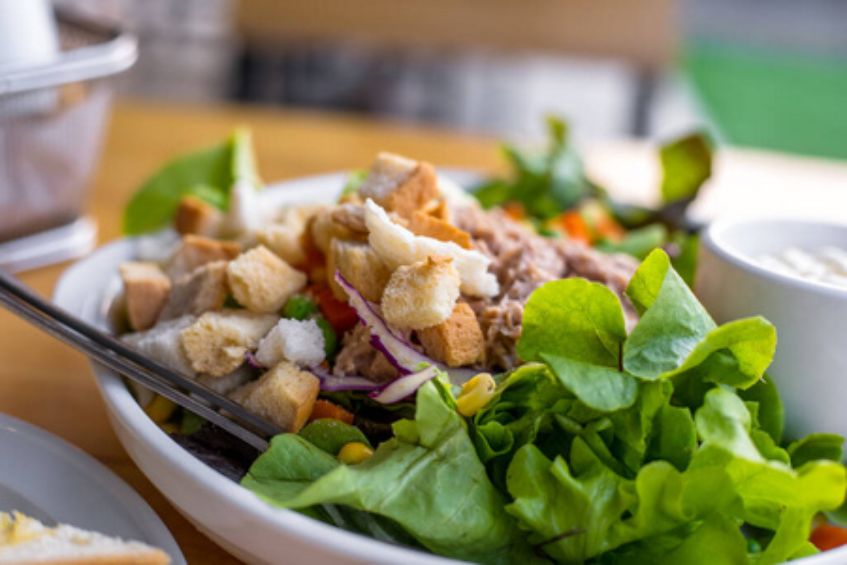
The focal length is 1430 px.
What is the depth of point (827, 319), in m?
0.399
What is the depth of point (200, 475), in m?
0.350
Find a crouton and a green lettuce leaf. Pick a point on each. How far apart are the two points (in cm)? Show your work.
Crouton: pixel (424, 247), depth ≈ 39.6 cm
Green lettuce leaf: pixel (689, 334), depth ≈ 37.3 cm
Gap across the image ≈ 7.3 cm
Depth gap = 39.6 − 37.3 = 2.3 cm
Straight-line distance = √(gap across the image² + depth gap²) = √(7.3² + 2.3²) = 7.7 cm
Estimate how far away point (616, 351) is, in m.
0.379
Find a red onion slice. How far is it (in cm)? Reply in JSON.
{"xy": [394, 341], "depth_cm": 39.5}
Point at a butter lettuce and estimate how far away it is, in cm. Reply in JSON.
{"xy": [192, 181], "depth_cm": 55.2}
